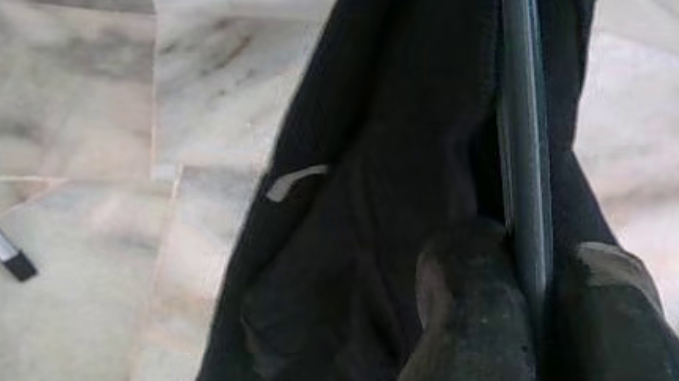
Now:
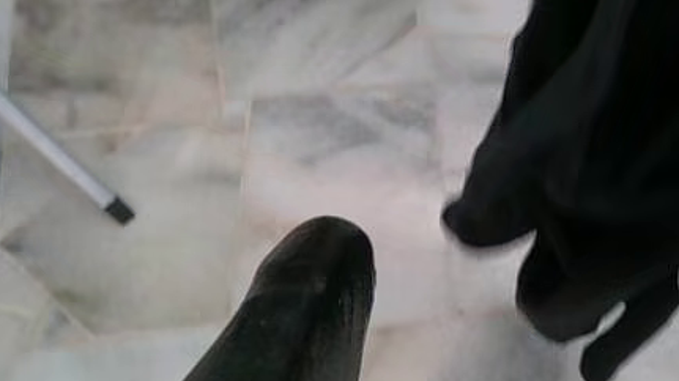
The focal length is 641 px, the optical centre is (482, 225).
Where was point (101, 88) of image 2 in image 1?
[21, 134]
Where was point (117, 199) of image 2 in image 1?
[20, 253]
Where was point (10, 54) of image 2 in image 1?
out of view
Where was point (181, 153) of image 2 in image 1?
[99, 212]
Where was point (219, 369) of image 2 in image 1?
on the gripper
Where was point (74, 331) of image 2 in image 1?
out of view
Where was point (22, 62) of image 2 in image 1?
out of view
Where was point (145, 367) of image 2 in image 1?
out of view
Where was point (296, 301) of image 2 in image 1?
on the gripper
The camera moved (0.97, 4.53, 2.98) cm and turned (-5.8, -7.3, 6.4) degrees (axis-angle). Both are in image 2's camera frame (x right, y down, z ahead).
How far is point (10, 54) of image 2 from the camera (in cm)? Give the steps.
In image 1: out of view, so can't triangulate
Estimated depth ≈ 98.5 cm
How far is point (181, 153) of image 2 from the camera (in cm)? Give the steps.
In image 1: (99, 212)
Lens distortion: small
With the camera's turn undone = (99, 212) rotated by (5.8, 7.3, -6.4) degrees = (199, 186)
Shift in y = 186 - 153 = 33 px
Pixels from centre = 186 - 225 = -39 px
Depth = (focal length * move down - pixels from centre * move ahead) / shift = (641 * 4.53 - (-39) * 2.98) / 33 = (2903.73 - (-116.22)) / 33 = 3019.95 / 33 = 91.5 cm
